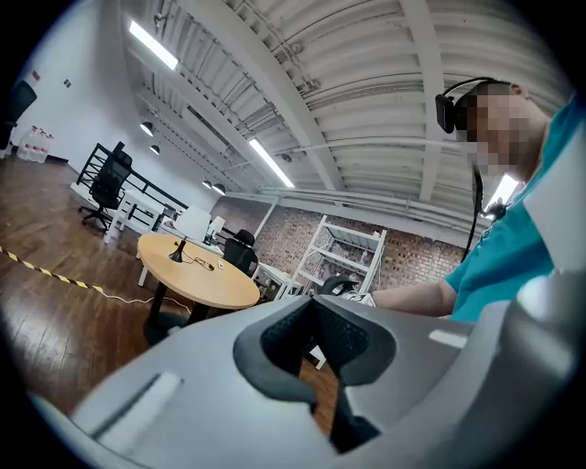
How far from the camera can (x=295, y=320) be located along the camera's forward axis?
0.080 m

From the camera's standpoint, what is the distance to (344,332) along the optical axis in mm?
67

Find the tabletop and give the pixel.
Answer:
(197, 270)

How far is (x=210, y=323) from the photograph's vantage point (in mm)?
58

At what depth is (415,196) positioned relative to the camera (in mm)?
2320

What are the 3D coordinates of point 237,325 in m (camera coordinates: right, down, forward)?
(-0.029, 0.051, 0.060)

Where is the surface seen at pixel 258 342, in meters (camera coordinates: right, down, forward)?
(-0.016, 0.052, 0.051)

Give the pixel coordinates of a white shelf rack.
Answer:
[348, 252]

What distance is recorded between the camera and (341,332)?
6.9 centimetres

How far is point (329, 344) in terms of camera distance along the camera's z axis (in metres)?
0.077

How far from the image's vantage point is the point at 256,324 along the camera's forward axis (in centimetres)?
6.2

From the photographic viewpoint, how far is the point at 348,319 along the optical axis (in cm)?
6.7
